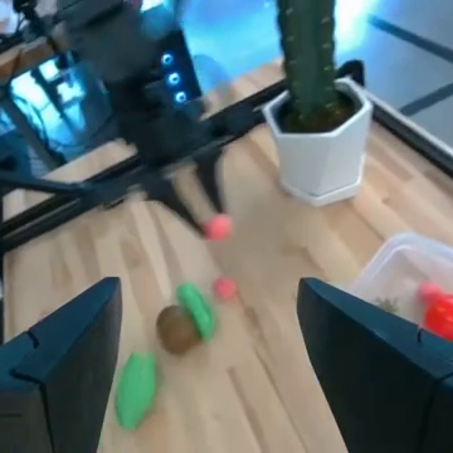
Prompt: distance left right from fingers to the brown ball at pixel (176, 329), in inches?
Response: 0.7 inches to the left

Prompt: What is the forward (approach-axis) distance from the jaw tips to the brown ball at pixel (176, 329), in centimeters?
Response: ~35.2 centimeters

